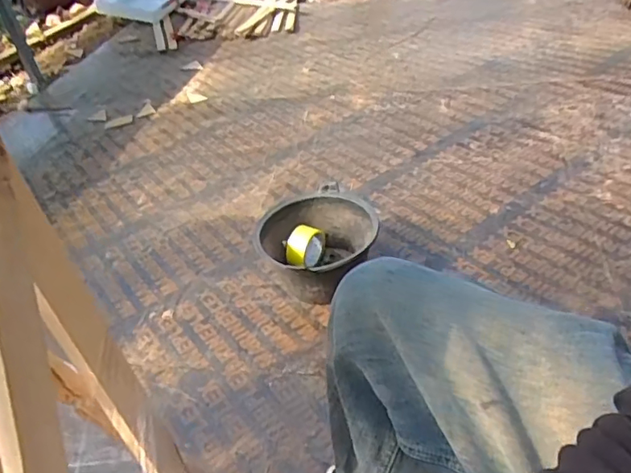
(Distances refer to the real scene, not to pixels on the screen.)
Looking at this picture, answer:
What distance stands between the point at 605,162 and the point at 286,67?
137.1 cm

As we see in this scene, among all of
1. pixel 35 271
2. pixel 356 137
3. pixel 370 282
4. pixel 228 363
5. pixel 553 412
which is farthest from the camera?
pixel 356 137

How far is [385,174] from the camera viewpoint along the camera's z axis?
1524 mm

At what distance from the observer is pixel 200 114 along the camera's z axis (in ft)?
6.691

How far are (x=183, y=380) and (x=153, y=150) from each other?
3.514 feet

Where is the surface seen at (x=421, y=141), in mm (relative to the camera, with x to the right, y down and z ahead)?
(315, -284, 1623)

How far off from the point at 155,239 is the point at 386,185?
634 millimetres

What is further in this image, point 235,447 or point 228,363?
point 228,363

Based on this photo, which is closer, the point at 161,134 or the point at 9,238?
the point at 9,238

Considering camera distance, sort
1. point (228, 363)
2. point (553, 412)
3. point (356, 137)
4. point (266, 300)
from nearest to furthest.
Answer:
point (553, 412) → point (228, 363) → point (266, 300) → point (356, 137)

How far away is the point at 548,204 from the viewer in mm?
1318

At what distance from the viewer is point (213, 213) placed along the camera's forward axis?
150.6 cm

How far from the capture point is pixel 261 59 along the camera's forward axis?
8.026 ft

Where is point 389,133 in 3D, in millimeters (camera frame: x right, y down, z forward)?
(231, -322, 1707)

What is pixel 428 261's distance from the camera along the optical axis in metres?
1.212

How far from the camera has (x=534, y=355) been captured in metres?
0.463

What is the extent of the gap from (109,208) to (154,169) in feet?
0.739

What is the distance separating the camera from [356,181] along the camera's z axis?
1.493 metres

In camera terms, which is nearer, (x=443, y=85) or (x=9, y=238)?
(x=9, y=238)

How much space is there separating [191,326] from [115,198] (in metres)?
0.691

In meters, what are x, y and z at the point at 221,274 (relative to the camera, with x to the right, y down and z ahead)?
(-0.222, 0.091, 1.292)

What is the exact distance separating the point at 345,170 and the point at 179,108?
0.922m

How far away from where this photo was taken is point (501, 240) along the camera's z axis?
1.221 m
